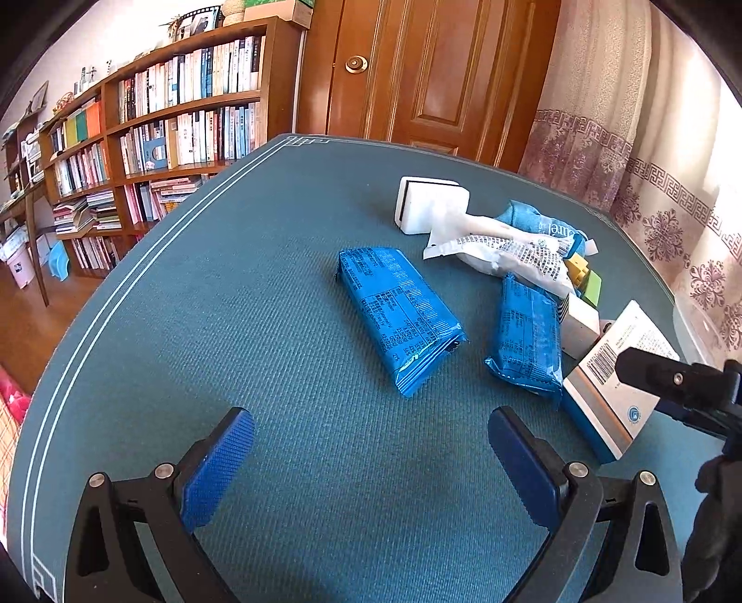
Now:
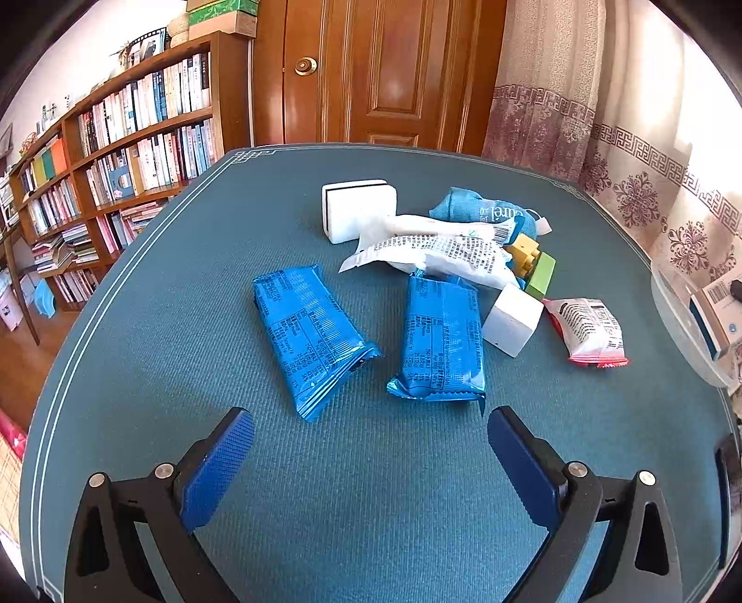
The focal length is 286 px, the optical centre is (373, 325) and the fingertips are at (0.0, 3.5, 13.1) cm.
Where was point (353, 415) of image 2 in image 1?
[442, 396]
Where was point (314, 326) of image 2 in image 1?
[411, 304]
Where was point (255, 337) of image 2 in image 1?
[337, 310]
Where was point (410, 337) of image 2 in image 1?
[506, 327]
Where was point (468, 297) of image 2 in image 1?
[550, 303]
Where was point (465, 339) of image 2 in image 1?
[549, 338]
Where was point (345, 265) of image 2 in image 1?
[427, 253]
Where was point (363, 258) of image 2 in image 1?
[447, 249]
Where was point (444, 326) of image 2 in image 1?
[533, 324]
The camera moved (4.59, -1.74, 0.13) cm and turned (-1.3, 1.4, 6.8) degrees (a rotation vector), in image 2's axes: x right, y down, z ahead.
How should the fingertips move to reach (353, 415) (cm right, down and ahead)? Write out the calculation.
In image 1: (442, 396)
Lens distortion: small
Corrected for the turn = (442, 396) rotated by (1.3, -1.4, -6.8) degrees = (442, 381)
Parallax in x = 442 - 353 = 89 px
Pixels from centre = 442 - 373 = 69 px
Depth = (focal length * move right - pixels from centre * move ahead) / parallax = (286 * 4.59 - 69 * 0.13) / 89 = (1312.74 - 8.97) / 89 = 1303.77 / 89 = 14.6 cm
Right of the camera = (x - centre x) * depth / focal length = (353 - 373) * 14.6 / 286 = -1.0 cm
Down from the camera = (y - centre y) * depth / focal length = (415 - 325) * 14.6 / 286 = 4.6 cm
From the fingertips = (right, down, depth) - fingertips = (-1.0, 4.6, 14.6) - (0.0, 3.5, 13.1) = (-1.0, 1.1, 1.5) cm
Would the fingertips close on that exact spot? maybe
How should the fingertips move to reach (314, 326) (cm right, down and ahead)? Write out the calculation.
In image 1: (411, 304)
Lens distortion: small
Corrected for the turn = (411, 304) rotated by (1.3, -1.4, -6.8) degrees = (401, 294)
Parallax in x = 401 - 314 = 87 px
Pixels from centre = 401 - 373 = 28 px
Depth = (focal length * move right - pixels from centre * move ahead) / parallax = (286 * 4.59 - 28 * 0.13) / 87 = (1312.74 - 3.64) / 87 = 1309.1 / 87 = 15.0 cm
Right of the camera = (x - centre x) * depth / focal length = (314 - 373) * 15.0 / 286 = -3.1 cm
Down from the camera = (y - centre y) * depth / focal length = (326 - 325) * 15.0 / 286 = 0.1 cm
From the fingertips = (right, down, depth) - fingertips = (-3.1, 0.1, 15.0) - (0.0, 3.5, 13.1) = (-3.1, -3.4, 1.9) cm
Would the fingertips close on that exact spot? no
